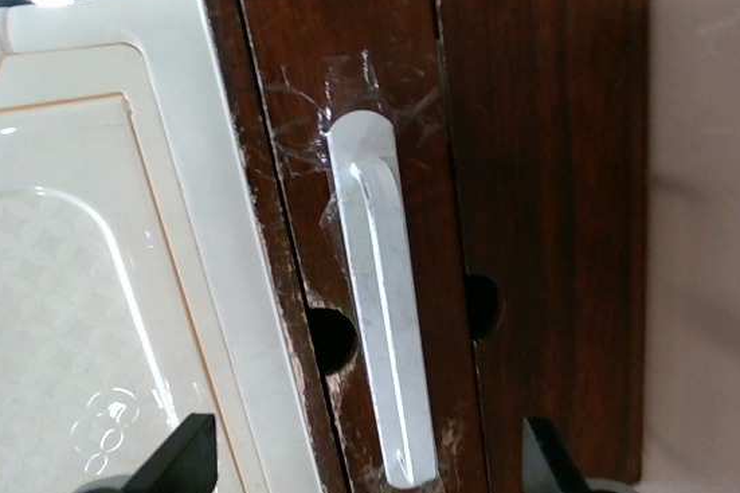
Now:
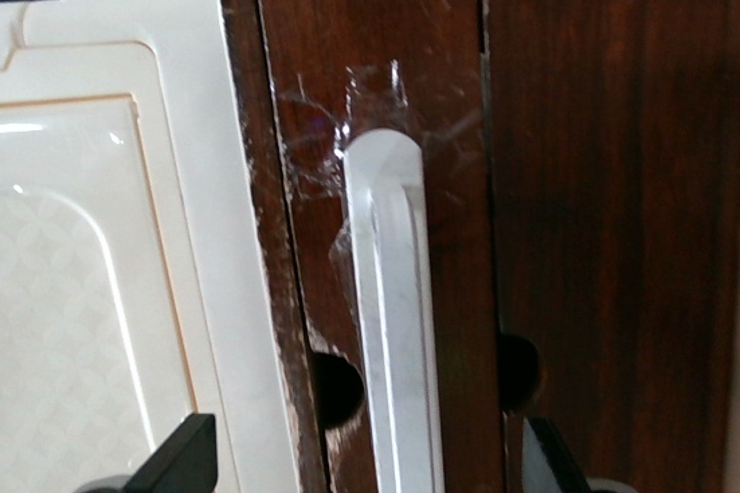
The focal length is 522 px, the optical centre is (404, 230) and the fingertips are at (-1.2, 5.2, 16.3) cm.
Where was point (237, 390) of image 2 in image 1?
[243, 351]
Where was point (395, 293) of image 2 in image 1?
[388, 248]
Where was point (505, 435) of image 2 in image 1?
[476, 359]
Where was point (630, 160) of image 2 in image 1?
[560, 122]
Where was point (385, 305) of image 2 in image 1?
[381, 259]
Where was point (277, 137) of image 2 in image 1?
[266, 123]
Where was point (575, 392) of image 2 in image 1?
[529, 317]
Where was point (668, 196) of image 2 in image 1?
[591, 149]
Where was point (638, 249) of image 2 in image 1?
[571, 194]
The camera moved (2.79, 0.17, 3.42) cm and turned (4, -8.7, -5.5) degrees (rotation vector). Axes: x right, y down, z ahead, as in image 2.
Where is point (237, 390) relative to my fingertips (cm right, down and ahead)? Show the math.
Same point in image 1: (243, 351)
Lens distortion: small
With the camera's turn undone = (243, 351) rotated by (-4, 8.7, 5.5) degrees = (312, 373)
Disparity in x = 312 - 237 = 75 px
Pixels from centre = 312 - 404 = -92 px
Depth = (focal length * move right - pixels from centre * move ahead) / disparity = (522 * 2.79 - (-92) * 3.42) / 75 = (1456.38 - (-314.64)) / 75 = 1771.02 / 75 = 23.6 cm
Right of the camera = (x - centre x) * depth / focal length = (237 - 404) * 23.6 / 522 = -7.6 cm
Down from the camera = (y - centre y) * depth / focal length = (390 - 230) * 23.6 / 522 = 7.2 cm
Offset = (right, down, depth) - fingertips = (-7.6, 7.2, 23.6) - (-1.2, 5.2, 16.3) = (-6.4, 2.0, 7.3) cm
Would closing now pinch that exact spot? no
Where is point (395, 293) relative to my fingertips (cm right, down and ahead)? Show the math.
Same point in image 1: (388, 248)
Lens distortion: small
With the camera's turn undone = (388, 248) rotated by (-4, 8.7, 5.5) degrees = (464, 287)
Disparity in x = 464 - 395 = 69 px
Pixels from centre = 464 - 404 = 60 px
Depth = (focal length * move right - pixels from centre * move ahead) / disparity = (522 * 2.79 - 60 * 3.42) / 69 = (1456.38 - 205.2) / 69 = 1251.18 / 69 = 18.1 cm
Right of the camera = (x - centre x) * depth / focal length = (395 - 404) * 18.1 / 522 = -0.3 cm
Down from the camera = (y - centre y) * depth / focal length = (293 - 230) * 18.1 / 522 = 2.2 cm
Offset = (right, down, depth) - fingertips = (-0.3, 2.2, 18.1) - (-1.2, 5.2, 16.3) = (0.9, -3.0, 1.8) cm
Would closing now pinch that exact spot? no
